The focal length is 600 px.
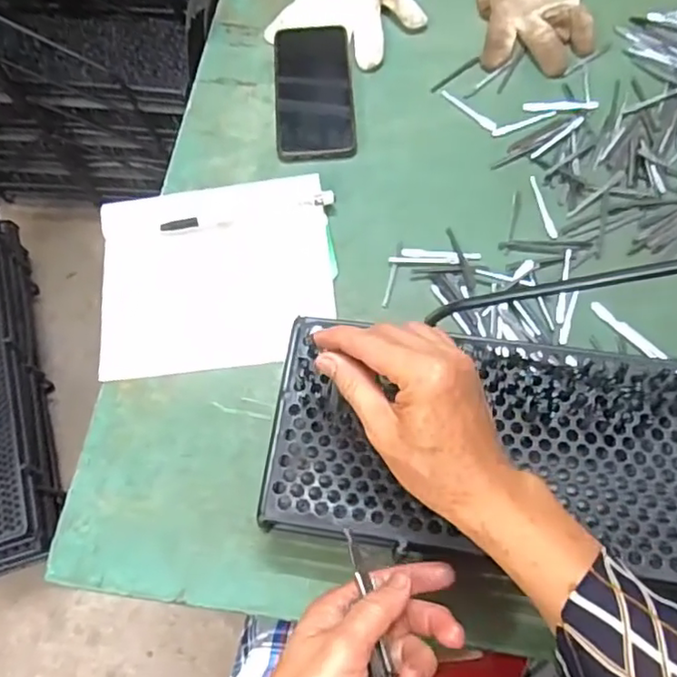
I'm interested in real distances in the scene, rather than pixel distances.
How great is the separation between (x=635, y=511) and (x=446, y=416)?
16.0cm

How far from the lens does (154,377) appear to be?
0.495 meters

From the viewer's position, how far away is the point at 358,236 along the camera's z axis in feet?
1.770

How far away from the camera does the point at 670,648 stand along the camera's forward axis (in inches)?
10.67

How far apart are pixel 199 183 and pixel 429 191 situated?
217 mm

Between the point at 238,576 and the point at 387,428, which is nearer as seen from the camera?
the point at 387,428

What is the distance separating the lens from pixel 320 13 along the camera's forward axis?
0.647 m

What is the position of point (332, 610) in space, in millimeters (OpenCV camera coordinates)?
(-3, 146, 325)

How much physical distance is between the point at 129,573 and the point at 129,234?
278 millimetres

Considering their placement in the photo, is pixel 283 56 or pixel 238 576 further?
pixel 283 56

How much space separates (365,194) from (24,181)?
38.82 inches

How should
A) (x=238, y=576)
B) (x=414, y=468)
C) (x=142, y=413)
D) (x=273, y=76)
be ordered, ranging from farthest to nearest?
(x=273, y=76) > (x=142, y=413) > (x=238, y=576) > (x=414, y=468)

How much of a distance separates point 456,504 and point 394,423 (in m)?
0.052

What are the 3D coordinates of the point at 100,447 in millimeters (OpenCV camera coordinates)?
(-184, 85, 467)

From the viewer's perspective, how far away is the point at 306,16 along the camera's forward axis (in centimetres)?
64.6

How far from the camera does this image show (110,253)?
1.725ft

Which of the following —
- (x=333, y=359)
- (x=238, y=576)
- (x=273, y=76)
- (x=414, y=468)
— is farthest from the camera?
(x=273, y=76)

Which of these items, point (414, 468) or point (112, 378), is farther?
point (112, 378)

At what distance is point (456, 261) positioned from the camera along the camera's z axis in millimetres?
523

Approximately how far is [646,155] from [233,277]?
0.397 m

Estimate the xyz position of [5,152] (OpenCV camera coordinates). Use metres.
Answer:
(-0.660, -0.368, 1.199)

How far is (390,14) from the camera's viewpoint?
646 mm

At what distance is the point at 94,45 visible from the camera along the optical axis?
1.022 meters
